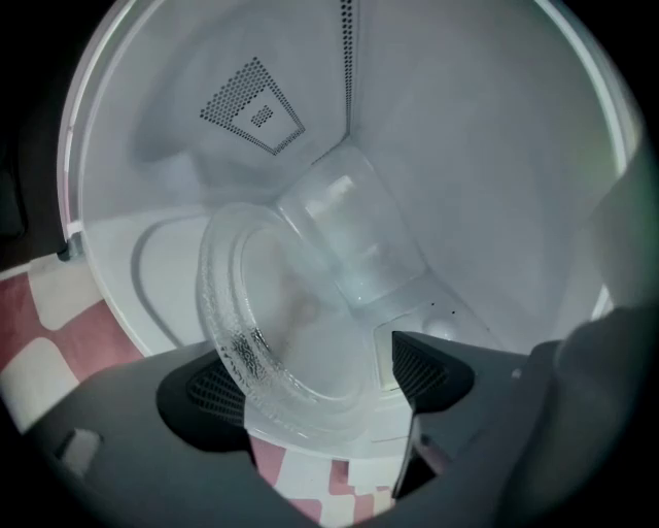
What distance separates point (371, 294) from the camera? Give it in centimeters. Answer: 29.1 cm
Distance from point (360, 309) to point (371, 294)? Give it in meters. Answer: 0.037 m
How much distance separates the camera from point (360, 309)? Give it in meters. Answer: 0.293 m
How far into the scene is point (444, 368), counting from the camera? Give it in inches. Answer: 1.7 in
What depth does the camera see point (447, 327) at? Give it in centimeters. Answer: 16.4 cm
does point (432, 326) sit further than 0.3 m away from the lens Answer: no
